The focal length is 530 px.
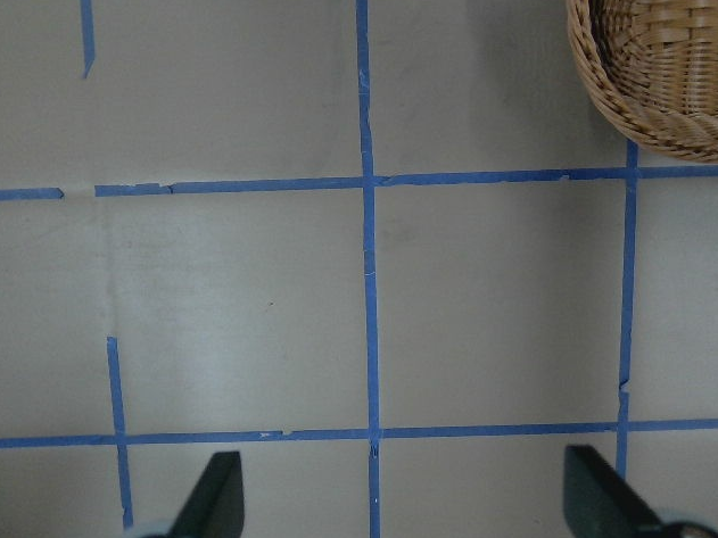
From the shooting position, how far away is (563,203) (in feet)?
1.560

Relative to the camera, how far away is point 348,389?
501 mm

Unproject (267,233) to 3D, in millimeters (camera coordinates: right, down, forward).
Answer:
(-83, -32, 484)

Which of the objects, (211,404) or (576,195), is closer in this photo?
(576,195)

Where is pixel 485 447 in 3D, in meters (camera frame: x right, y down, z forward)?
(0.121, 0.171, 0.506)

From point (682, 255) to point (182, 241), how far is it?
0.456m

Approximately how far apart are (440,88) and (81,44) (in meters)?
0.319

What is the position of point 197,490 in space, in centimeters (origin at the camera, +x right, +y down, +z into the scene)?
(-3.8, 5.2, 12.3)

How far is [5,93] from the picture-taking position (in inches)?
18.62

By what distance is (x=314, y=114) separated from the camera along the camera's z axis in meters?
0.470

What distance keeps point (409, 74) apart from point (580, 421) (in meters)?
0.359

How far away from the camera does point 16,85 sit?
0.472m

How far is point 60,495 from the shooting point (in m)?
0.522

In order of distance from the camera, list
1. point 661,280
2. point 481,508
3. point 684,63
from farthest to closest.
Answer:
1. point 481,508
2. point 661,280
3. point 684,63

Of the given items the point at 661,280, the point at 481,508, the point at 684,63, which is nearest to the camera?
the point at 684,63

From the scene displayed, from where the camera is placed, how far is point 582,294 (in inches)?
19.13

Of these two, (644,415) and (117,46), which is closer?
(117,46)

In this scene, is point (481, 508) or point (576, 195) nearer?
point (576, 195)

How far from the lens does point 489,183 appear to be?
0.475 m

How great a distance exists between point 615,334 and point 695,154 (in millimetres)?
175

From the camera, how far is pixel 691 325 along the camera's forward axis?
1.601 feet

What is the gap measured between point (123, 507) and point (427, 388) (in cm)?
32.2

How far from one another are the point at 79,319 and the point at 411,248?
31.8 cm
